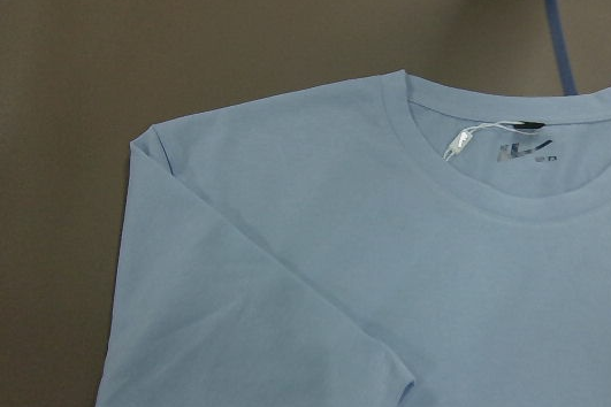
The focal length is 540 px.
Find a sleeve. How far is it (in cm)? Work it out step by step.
Pixel: (244, 392)
Edge pixels: (111, 317), (400, 360)
Size in the image = √((400 - 111)² + (360 - 317)²) = 292 px
True size ≈ 15.1 cm
Distance = focal length × true size / size in the image = 540 × 15.1 / 292 = 27.9 cm
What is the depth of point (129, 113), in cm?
33.1
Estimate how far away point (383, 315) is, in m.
0.293
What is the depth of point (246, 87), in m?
0.349
